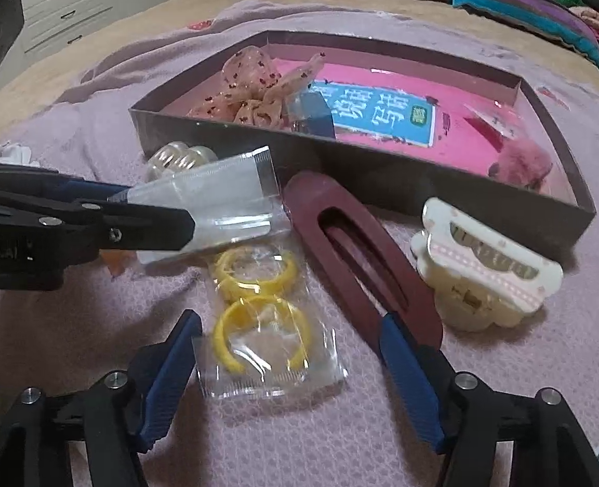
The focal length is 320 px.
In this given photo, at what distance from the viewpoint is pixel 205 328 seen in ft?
0.43

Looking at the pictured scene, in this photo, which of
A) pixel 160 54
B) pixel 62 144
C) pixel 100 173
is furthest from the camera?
pixel 160 54

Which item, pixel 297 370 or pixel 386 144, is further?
pixel 386 144

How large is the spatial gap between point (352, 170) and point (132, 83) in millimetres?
343

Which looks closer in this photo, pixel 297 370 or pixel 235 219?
pixel 297 370

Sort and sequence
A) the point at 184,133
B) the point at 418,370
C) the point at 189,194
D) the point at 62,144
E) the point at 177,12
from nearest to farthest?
the point at 418,370, the point at 189,194, the point at 184,133, the point at 62,144, the point at 177,12

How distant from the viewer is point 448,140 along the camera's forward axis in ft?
0.70

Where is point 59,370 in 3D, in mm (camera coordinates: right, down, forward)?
(-116, 63, 113)

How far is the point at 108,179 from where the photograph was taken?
20.0 cm

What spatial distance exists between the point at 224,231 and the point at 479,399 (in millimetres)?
125

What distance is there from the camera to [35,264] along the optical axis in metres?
0.06

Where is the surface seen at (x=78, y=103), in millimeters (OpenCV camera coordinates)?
(-298, -188, 324)

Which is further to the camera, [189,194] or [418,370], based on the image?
[189,194]

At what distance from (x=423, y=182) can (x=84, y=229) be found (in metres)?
0.14

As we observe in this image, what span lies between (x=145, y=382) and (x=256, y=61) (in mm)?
242

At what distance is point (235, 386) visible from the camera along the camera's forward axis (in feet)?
0.35

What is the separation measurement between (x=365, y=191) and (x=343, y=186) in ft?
0.04

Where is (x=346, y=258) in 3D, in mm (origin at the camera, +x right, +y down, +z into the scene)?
(21, 6, 141)

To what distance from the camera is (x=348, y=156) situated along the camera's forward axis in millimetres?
152

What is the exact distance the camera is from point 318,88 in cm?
27.3

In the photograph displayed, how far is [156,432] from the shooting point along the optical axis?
64 mm

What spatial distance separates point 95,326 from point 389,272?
0.14 metres

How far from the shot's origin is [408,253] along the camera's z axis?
0.15m
